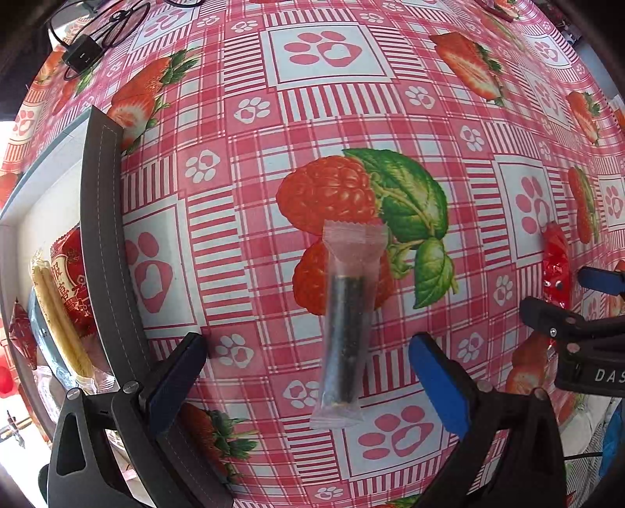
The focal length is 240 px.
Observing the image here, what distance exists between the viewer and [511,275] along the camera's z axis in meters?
0.100

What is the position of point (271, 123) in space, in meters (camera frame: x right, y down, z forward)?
(-0.017, -0.067, 0.099)

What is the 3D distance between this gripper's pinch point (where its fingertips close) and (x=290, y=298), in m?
0.037

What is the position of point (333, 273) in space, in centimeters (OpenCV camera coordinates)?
(1.0, 0.3, 9.3)

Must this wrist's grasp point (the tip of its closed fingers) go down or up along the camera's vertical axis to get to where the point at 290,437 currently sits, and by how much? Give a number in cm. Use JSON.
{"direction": "down", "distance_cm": 5.4}

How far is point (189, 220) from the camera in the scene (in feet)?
0.328

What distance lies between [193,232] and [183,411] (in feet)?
0.318

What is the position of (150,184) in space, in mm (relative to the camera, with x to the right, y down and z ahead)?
(-81, -42, 100)

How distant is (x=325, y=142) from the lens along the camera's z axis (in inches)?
3.91

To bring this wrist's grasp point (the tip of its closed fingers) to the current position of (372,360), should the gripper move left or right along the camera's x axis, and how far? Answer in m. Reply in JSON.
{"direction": "right", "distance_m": 0.030}

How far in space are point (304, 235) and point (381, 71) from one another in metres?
0.106

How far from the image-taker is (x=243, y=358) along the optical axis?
0.331 feet

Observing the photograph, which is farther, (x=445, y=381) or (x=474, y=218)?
(x=474, y=218)

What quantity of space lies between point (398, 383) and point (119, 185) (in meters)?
0.182

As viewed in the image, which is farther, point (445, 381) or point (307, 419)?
point (307, 419)

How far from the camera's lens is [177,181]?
0.100 metres

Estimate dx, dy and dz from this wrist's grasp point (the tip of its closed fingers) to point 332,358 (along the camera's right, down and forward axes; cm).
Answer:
(1.0, 0.3, -3.7)

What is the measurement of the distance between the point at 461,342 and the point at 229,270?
119 millimetres

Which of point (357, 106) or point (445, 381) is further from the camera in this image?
point (357, 106)

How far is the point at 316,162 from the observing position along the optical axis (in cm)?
9.9

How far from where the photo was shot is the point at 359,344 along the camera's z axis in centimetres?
9.3

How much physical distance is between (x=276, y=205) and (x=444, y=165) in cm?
8.6

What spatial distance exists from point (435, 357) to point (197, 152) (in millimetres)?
138

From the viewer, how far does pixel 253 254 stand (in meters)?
0.100

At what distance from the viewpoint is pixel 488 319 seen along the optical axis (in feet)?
0.331
